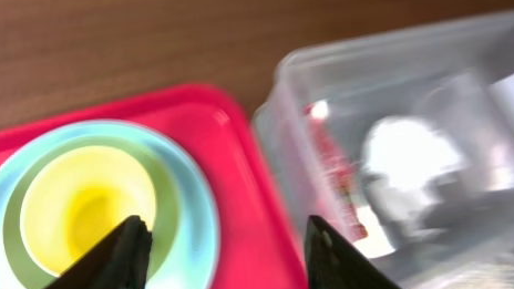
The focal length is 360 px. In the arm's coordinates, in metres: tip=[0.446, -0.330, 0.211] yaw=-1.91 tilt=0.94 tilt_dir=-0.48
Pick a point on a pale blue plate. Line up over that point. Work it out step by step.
Pale blue plate: at (195, 229)
Spot straight below the gripper: (176, 270)
Gap right in the image ≈ 0.013 m
Gap up in the image ≈ 0.031 m
Image right, in the arm's axes = (cos(yaw), sin(yaw)) = (cos(-1.91), sin(-1.91)) = (-0.333, -0.943)
Image up, in the arm's axes = (-sin(yaw), cos(yaw)) = (0.943, -0.333)
Move = gap right × image right + gap up × image up = 0.013 × (-0.333, -0.943) + 0.031 × (0.943, -0.333) = (0.025, -0.023) m
Target = tip + move = (0.446, -0.330) + (0.025, -0.023) = (0.471, -0.353) m
Distance to move = √(0.025² + (-0.023)²) = 0.034 m
Lined up to begin with (within 0.02 m)? 0.034 ≥ 0.02, so no
